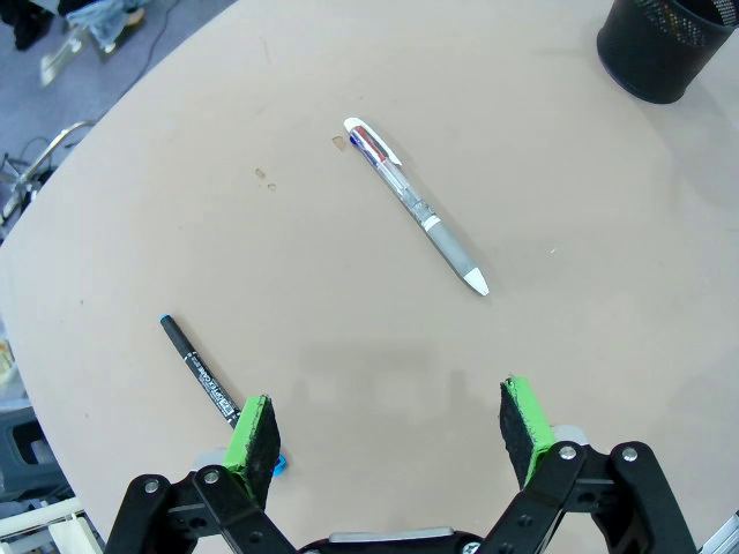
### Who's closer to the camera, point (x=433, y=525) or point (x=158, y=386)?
point (x=433, y=525)

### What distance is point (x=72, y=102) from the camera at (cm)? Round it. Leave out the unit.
147

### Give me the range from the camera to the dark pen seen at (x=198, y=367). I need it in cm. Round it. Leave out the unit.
26

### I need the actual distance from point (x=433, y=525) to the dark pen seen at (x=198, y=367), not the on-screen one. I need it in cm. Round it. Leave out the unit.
18

